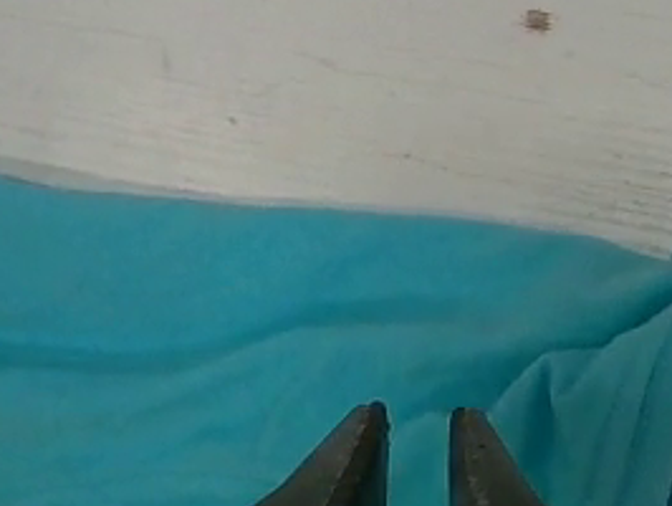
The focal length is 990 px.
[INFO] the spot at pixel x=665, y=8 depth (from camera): 22 cm
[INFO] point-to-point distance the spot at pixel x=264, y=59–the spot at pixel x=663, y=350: 13 cm
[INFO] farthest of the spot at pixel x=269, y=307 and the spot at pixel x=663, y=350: the spot at pixel x=269, y=307
